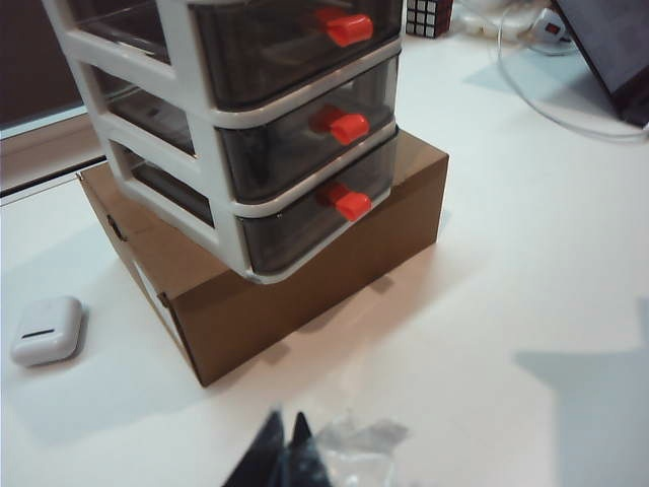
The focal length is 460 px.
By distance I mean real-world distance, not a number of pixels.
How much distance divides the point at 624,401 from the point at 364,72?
268mm

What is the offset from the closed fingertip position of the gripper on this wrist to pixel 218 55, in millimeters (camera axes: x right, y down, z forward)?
(-39, -117, 99)

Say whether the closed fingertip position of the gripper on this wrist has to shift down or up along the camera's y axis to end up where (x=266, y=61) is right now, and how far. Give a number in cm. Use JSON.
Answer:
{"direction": "up", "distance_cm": 11.9}

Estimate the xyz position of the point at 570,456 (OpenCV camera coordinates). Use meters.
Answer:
(0.143, 0.127, 0.279)

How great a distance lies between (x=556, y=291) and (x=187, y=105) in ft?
1.030

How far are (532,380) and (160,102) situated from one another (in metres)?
0.306

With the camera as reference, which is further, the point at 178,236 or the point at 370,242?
the point at 370,242

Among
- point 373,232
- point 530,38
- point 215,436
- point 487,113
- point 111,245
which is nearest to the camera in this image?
point 215,436

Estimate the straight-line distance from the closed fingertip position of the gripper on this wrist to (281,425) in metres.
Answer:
0.221

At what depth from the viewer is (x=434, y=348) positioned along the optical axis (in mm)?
340

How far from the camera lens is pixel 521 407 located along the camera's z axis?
11.94 inches

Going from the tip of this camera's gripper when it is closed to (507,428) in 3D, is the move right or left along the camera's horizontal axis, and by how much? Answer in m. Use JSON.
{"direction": "right", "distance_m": 0.120}

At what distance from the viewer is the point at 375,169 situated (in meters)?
0.298

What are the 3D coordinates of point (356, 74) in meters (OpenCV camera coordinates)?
(0.012, -0.088, 0.238)

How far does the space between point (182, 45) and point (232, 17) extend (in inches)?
1.02

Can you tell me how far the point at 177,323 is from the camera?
0.904 ft

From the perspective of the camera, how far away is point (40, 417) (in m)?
0.310

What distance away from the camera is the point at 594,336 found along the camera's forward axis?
34.3 cm

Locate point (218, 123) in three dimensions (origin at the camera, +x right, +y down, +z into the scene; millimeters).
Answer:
(-52, -55, 211)

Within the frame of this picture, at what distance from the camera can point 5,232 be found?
46.3 cm

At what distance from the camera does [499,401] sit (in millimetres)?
307

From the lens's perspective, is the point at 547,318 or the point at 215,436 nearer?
the point at 215,436

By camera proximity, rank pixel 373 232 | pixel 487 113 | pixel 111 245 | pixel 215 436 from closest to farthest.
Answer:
pixel 215 436 < pixel 373 232 < pixel 111 245 < pixel 487 113

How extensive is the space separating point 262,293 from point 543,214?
0.973 feet

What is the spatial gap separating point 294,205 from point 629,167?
425 millimetres

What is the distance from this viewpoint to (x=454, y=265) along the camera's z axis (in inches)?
15.87

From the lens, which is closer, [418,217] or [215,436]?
[215,436]
